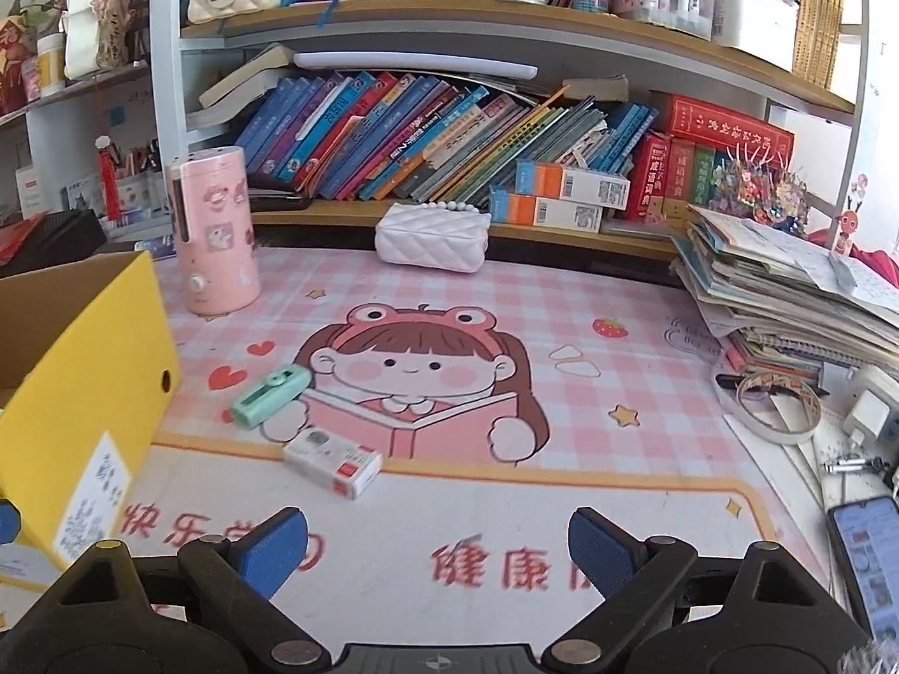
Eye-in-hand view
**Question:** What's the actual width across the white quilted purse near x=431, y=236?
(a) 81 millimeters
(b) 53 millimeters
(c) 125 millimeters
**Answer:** c

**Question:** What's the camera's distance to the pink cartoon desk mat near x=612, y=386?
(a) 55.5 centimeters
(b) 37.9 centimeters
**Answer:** b

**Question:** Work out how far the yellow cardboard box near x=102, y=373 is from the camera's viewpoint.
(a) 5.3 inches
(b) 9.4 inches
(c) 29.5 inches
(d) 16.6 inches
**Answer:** b

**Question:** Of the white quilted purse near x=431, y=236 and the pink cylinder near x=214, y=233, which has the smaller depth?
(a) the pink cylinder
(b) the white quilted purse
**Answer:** a

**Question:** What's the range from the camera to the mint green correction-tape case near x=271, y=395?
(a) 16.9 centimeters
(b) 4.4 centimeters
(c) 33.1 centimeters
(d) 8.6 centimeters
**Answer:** c

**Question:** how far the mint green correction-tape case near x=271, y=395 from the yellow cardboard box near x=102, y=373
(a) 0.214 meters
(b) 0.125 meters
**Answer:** b

